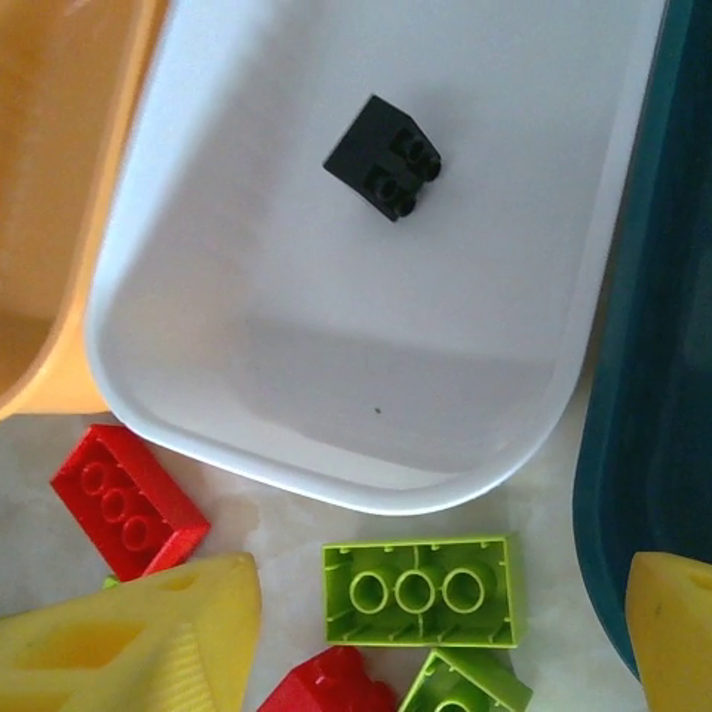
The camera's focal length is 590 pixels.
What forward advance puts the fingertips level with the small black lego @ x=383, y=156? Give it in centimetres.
14.1 cm

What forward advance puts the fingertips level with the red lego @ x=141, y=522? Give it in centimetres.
10.7 cm

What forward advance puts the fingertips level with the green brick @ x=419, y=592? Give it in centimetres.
6.7 cm

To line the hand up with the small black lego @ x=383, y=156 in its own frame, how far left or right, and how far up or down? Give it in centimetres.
left: 2.0 cm, up: 4.9 cm

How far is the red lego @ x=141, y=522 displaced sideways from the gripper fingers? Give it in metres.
left: 0.116 m

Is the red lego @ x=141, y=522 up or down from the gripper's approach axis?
down

